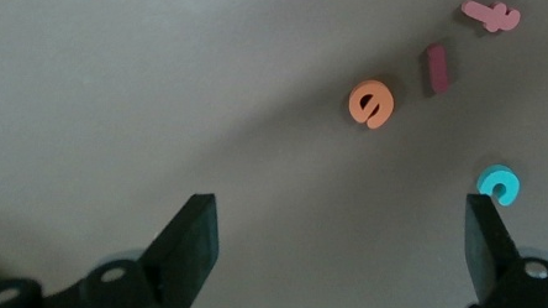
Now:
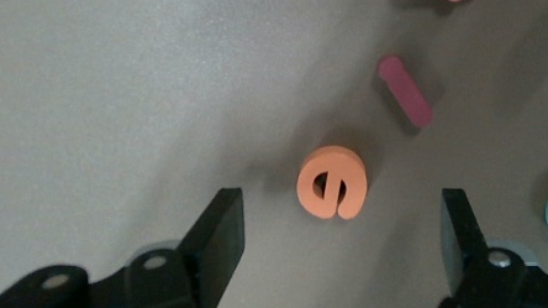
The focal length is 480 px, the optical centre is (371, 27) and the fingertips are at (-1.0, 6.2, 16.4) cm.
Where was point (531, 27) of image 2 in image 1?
[522, 66]
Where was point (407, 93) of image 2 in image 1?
[439, 71]
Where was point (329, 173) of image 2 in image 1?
[373, 96]
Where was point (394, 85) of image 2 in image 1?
[433, 63]
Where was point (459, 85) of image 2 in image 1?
[467, 80]
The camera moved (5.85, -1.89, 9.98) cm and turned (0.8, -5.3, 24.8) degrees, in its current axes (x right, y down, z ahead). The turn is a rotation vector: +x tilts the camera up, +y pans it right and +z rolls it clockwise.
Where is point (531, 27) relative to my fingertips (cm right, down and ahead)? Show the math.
In image 1: (522, 66)
Lens distortion: small
Corrected for the turn = (522, 66) rotated by (-0.8, 5.3, -24.8) degrees = (575, -5)
Disparity in x = 575 − 531 = 44 px
Pixels from centre = 575 − 371 = 204 px
Depth = (focal length × move right − pixels from centre × move ahead) ÷ disparity = (480 × 5.85 − 204 × 9.98) ÷ 44 = (2808 − 2035.92) ÷ 44 = 772.08 ÷ 44 = 17.5 cm
Right of the camera = (x − centre x) × depth ÷ focal length = (531 − 371) × 17.5 ÷ 480 = 5.8 cm
Down from the camera = (y − centre y) × depth ÷ focal length = (27 − 27) × 17.5 ÷ 480 = 0.0 cm
Offset = (right, down, depth) − fingertips = (5.8, 0.0, 17.5) − (-1.0, 6.2, 16.4) = (6.8, -6.2, 1.1) cm
Would closing now pinch that exact spot? no
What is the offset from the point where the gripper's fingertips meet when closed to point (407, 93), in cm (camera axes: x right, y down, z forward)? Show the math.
In image 1: (439, 71)
Lens distortion: small
Corrected for the turn = (439, 71) rotated by (-0.8, 5.3, -24.8) degrees = (498, 36)
Disparity in x = 498 − 407 = 91 px
Pixels from centre = 498 − 371 = 127 px
Depth = (focal length × move right − pixels from centre × move ahead) ÷ disparity = (480 × 5.85 − 127 × 9.98) ÷ 91 = (2808 − 1267.46) ÷ 91 = 1540.54 ÷ 91 = 16.9 cm
Right of the camera = (x − centre x) × depth ÷ focal length = (407 − 371) × 16.9 ÷ 480 = 1.3 cm
Down from the camera = (y − centre y) × depth ÷ focal length = (93 − 27) × 16.9 ÷ 480 = 2.3 cm
Offset = (right, down, depth) − fingertips = (1.3, 2.3, 16.9) − (-1.0, 6.2, 16.4) = (2.3, -3.9, 0.5) cm
Would closing now pinch that exact spot? no
